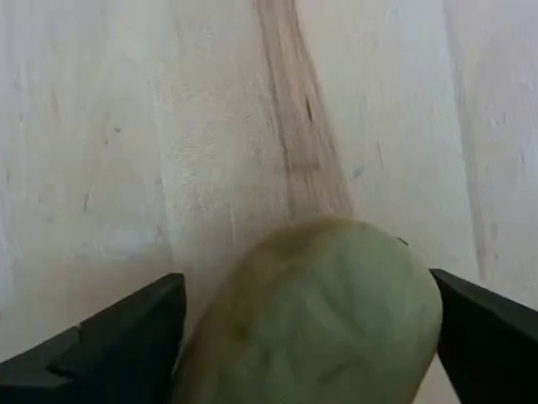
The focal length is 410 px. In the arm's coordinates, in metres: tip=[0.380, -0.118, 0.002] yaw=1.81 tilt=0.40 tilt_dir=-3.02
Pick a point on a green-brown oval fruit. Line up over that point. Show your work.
Green-brown oval fruit: pixel (308, 352)
Spot straight below the gripper: (314, 295)
Offset right in the picture ≈ -0.004 m
Offset up in the picture ≈ -0.009 m
Picture right, in the arm's axes = (cos(yaw), sin(yaw)) = (cos(1.81), sin(1.81)) = (-0.237, 0.972)
Picture up, in the arm's axes = (-sin(yaw), cos(yaw)) = (-0.972, -0.237)
Move = offset right × picture right + offset up × picture up = -0.004 × (-0.237, 0.972) + (-0.009) × (-0.972, -0.237) = (0.010, -0.002) m
Target = tip + move = (0.380, -0.118) + (0.010, -0.002) = (0.390, -0.120) m
Distance to move = √(0.010² + (-0.002)²) = 0.010 m
Lined up before moving (within 0.02 m)? 0.010 < 0.02, so yes
